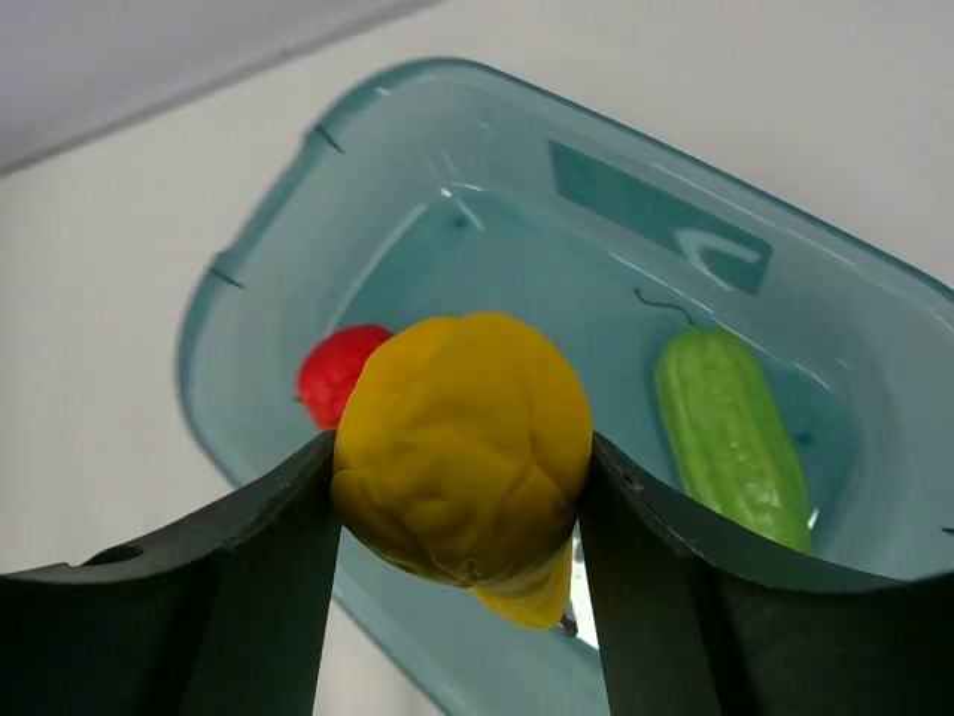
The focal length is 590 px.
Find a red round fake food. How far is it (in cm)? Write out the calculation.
Location: (330, 373)
Edges: (309, 412), (361, 325)
Size in the image = √((361 - 309)² + (412 - 325)²) = 101 px
True size ≈ 5.5 cm
Depth = focal length × true size / size in the image = 590 × 5.5 / 101 = 32.1 cm
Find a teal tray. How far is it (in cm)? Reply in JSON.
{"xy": [452, 190], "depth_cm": 37.5}
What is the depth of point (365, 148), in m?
0.34
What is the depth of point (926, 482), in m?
0.26
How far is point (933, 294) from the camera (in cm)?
21.4
